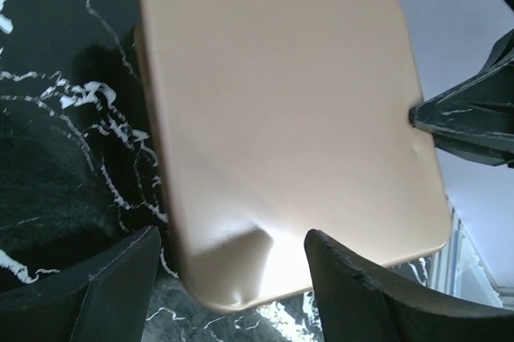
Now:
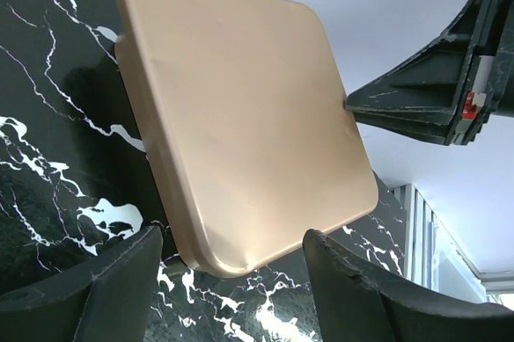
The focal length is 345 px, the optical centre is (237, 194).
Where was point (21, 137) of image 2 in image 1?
[110, 104]
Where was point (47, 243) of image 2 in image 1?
[127, 207]
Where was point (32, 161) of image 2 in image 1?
[118, 127]
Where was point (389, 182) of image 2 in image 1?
hidden
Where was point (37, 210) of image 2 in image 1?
[121, 174]
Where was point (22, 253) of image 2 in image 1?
[106, 213]
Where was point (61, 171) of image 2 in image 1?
[141, 140]
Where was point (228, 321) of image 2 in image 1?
hidden
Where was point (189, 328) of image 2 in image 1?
hidden
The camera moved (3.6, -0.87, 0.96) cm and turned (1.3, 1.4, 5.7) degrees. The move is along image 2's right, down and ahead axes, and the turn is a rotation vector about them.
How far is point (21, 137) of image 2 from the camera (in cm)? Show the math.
Same point in image 1: (110, 104)
Lens distortion: small
Without the rotation = (110, 104) rotated by (-1.3, -1.4, -5.7) degrees = (93, 125)
Shift in x = 93 - 21 = 72 px
Pixels from centre = 93 - 237 = -144 px
Depth = (focal length * move right - pixels from centre * move ahead) / shift = (345 * 3.6 - (-144) * 0.96) / 72 = (1242 - (-138.24)) / 72 = 1380.24 / 72 = 19.2 cm
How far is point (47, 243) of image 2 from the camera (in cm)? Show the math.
Same point in image 1: (127, 207)
Lens distortion: small
Without the rotation = (127, 207) rotated by (-1.3, -1.4, -5.7) degrees = (120, 226)
Shift in x = 120 - 47 = 73 px
Pixels from centre = 120 - 237 = -117 px
Depth = (focal length * move right - pixels from centre * move ahead) / shift = (345 * 3.6 - (-117) * 0.96) / 73 = (1242 - (-112.32)) / 73 = 1354.32 / 73 = 18.6 cm
